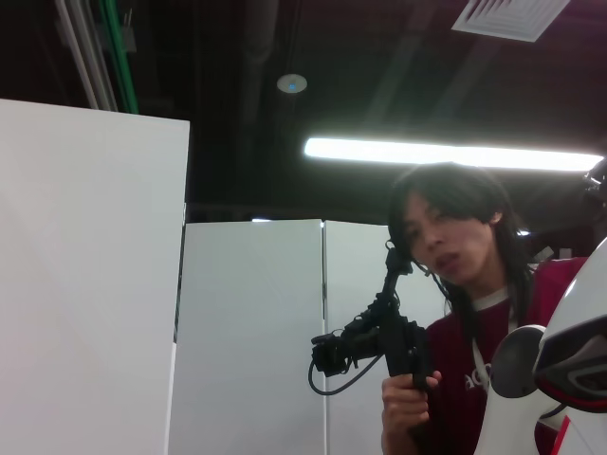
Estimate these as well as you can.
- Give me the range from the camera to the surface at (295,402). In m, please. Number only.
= 1.4
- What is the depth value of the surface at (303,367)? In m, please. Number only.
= 1.4
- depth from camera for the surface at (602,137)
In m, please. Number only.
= 4.2
